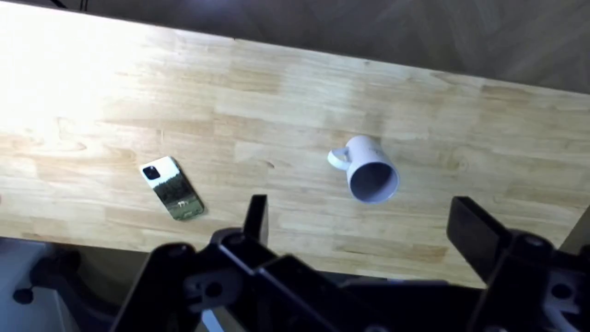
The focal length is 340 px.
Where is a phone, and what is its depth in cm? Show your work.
Pixel: (173, 187)
Edges: (155, 160), (191, 218)
Apparent size = √((191 - 155)² + (218 - 160)²) = 68 px
Real size ≈ 14.9 cm
Distance from the camera = focal length · real size / apparent size = 340 · 14.9 / 68 = 74.5 cm
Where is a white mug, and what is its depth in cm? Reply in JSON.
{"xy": [367, 157], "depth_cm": 56.0}
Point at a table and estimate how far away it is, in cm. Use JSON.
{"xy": [295, 106], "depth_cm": 62.9}
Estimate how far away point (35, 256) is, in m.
1.565
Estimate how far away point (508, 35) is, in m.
1.245
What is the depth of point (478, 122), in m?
0.647
